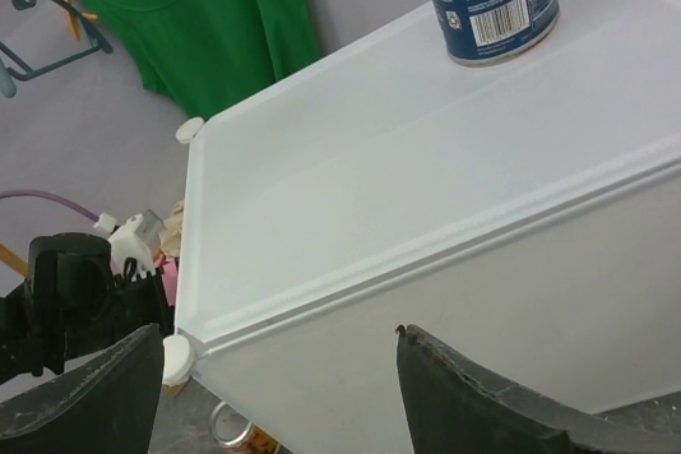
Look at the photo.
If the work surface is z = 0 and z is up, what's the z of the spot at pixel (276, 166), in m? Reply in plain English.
Its height is 0.000 metres.

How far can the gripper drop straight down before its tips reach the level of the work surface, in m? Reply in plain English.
I'd estimate 0.121 metres.

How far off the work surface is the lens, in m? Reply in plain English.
It's 0.232 metres up.

